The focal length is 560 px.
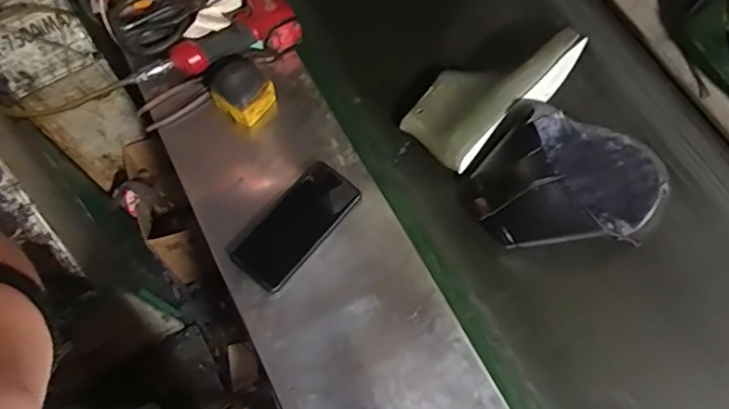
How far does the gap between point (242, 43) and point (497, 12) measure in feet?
1.403

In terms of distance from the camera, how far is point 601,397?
661mm

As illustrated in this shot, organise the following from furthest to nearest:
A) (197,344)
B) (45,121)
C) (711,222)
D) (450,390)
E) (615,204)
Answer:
(197,344)
(45,121)
(711,222)
(615,204)
(450,390)

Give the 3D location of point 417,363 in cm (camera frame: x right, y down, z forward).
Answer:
(6.1, 18.2, 63.6)

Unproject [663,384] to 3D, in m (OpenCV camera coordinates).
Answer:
(0.359, 0.216, 0.670)

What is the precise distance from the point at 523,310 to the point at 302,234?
292mm

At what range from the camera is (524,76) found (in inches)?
28.51

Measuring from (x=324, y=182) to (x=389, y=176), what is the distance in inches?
4.59

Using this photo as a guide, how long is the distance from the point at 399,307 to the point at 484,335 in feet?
0.383

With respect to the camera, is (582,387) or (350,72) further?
(350,72)

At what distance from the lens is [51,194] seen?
989 mm

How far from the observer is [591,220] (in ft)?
2.110

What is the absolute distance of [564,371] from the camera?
26.46 inches

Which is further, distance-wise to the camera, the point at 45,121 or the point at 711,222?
the point at 45,121

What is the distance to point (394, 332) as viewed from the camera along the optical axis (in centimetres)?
64.4

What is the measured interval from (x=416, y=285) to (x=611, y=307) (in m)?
0.266

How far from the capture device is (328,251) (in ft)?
2.228

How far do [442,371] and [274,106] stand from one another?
1.339ft

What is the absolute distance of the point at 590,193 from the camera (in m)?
0.745

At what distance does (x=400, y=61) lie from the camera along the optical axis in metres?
0.969

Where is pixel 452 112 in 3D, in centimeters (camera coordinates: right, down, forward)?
(11.7, -12.3, 74.1)

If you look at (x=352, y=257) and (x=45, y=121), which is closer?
(x=352, y=257)

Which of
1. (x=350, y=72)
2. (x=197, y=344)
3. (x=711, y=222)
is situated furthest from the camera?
(x=197, y=344)
